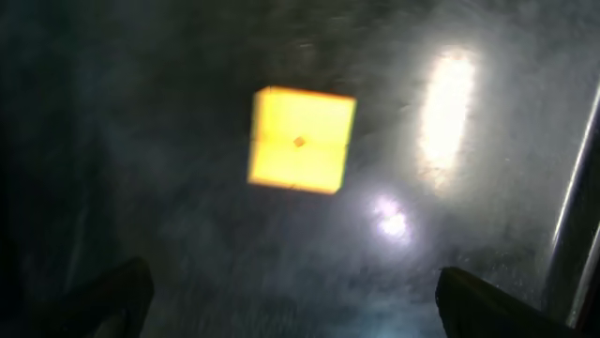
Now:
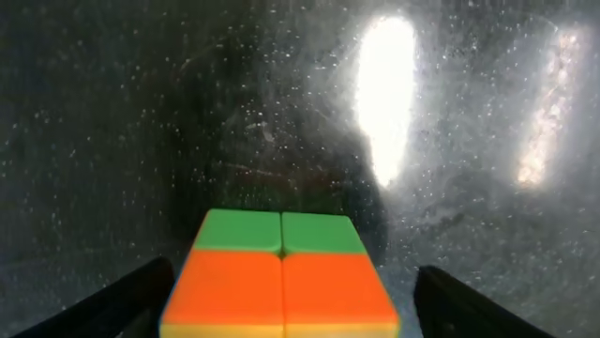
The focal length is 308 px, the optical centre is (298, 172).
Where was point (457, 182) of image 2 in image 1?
[410, 84]
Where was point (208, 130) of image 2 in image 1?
[272, 47]
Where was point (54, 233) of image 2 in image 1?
[191, 100]
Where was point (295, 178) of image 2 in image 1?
[316, 76]
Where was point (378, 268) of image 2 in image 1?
[361, 137]
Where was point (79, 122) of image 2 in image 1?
[212, 41]
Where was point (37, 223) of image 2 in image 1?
[184, 94]
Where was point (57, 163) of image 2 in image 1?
[198, 62]
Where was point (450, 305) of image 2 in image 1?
on the gripper
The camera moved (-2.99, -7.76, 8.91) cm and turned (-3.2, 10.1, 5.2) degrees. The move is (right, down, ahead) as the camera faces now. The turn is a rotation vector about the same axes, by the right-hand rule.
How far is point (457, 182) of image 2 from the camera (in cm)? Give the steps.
In image 1: (410, 84)
Lens distortion: small
Without the rotation = (410, 84) rotated by (3.2, -10.1, -5.2) degrees = (344, 62)
Parallax in y = 62 − 182 = -120 px
Pixels from centre = 62 − 172 = -110 px
Depth = (focal length × move down − pixels from centre × move ahead) / parallax = (308 × (-7.76) − (-110) × 8.91) / (-120) = (-2390.08 − (-980.1)) / (-120) = -1409.98 / (-120) = 11.7 cm
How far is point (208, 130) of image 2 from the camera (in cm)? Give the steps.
In image 1: (272, 47)
Lens distortion: small
Without the rotation = (272, 47) rotated by (3.2, -10.1, -5.2) degrees = (202, 27)
Parallax in y = 27 − 130 = -103 px
Pixels from centre = 27 − 172 = -145 px
Depth = (focal length × move down − pixels from centre × move ahead) / parallax = (308 × (-7.76) − (-145) × 8.91) / (-103) = (-2390.08 − (-1291.95)) / (-103) = -1098.13 / (-103) = 10.7 cm
